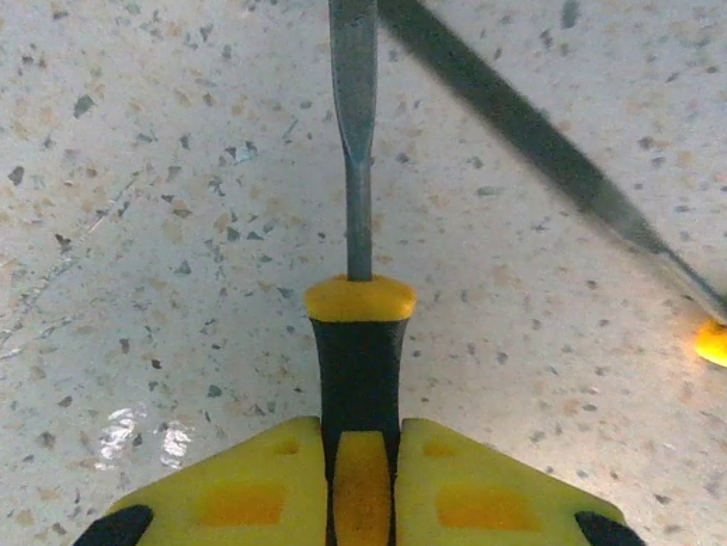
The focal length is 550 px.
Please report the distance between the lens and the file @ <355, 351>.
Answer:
0.081 m
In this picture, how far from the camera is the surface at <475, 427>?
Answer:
0.115 m
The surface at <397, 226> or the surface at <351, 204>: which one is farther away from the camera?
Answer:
the surface at <397, 226>
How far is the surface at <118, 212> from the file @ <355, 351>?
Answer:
0.058 m
